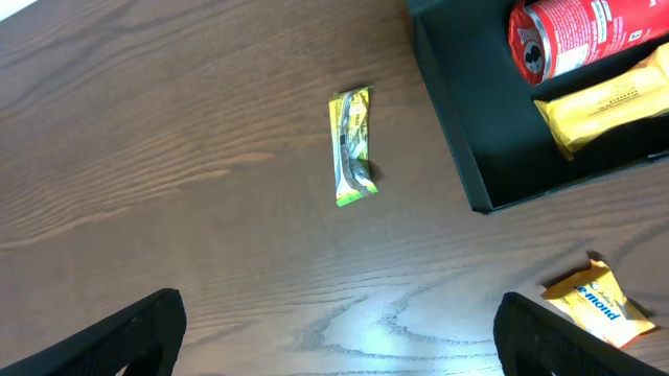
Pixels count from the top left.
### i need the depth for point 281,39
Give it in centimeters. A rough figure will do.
Around 40 centimeters

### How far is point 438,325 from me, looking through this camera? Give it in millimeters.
Around 350 millimeters

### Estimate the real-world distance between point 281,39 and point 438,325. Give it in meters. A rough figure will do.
Around 0.37 meters

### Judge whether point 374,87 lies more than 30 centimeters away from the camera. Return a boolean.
True

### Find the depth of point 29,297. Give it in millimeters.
Around 487 millimeters

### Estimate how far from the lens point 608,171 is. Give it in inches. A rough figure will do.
Around 10 inches

